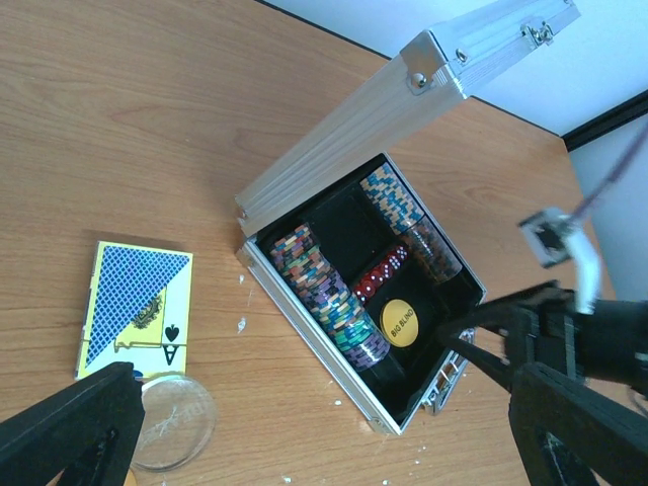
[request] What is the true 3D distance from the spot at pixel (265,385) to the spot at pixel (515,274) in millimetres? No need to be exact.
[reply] 398
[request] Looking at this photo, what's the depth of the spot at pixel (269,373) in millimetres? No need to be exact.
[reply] 322
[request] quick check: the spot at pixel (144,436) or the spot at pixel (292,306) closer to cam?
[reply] spot at pixel (144,436)
